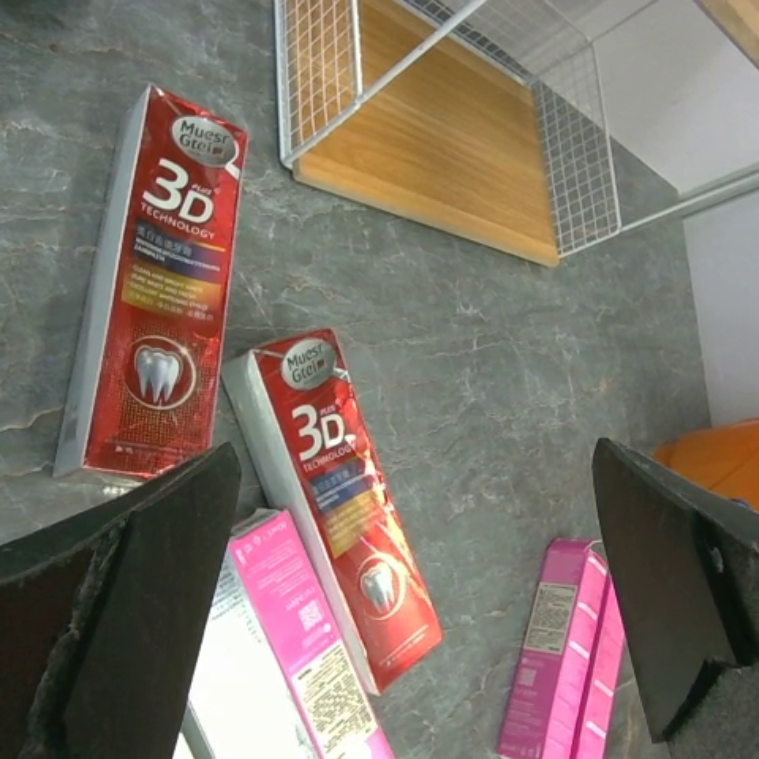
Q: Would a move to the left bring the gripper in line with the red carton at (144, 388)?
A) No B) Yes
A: B
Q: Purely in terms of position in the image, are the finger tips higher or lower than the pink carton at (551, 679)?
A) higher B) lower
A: A
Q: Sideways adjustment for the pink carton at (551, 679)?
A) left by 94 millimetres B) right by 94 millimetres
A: B
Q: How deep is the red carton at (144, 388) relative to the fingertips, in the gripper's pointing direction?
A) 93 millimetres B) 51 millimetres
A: A
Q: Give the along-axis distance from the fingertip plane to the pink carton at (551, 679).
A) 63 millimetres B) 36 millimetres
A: B
